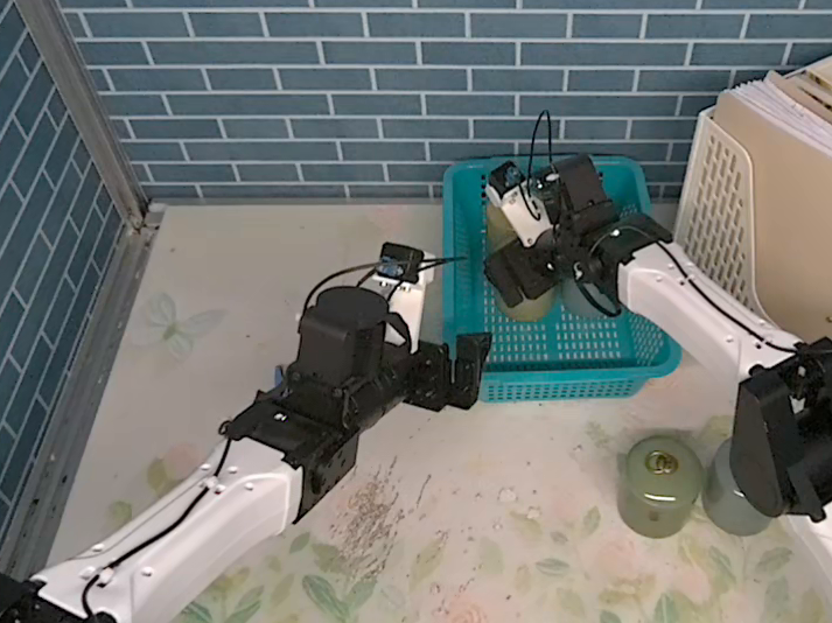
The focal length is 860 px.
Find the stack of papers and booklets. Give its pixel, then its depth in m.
(829, 124), 0.886 m
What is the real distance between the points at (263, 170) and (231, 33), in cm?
22.6
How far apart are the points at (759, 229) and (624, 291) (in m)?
0.24
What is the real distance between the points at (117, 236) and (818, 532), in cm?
103.5
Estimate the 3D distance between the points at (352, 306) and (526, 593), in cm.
39.7
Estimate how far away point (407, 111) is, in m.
1.16
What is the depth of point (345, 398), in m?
0.65
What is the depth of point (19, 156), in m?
1.00
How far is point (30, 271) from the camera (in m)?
1.02
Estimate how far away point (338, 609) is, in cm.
87.2
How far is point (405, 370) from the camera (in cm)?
74.8
